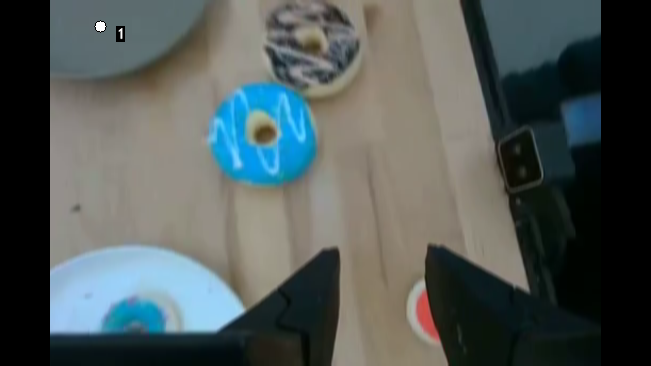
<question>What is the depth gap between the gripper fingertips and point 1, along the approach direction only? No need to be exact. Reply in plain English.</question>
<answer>I'd say 218 mm.</answer>
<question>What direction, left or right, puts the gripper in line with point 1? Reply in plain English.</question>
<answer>Looks like left.</answer>
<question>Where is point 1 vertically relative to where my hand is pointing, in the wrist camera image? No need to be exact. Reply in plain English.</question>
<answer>I'd say 91 mm up.</answer>
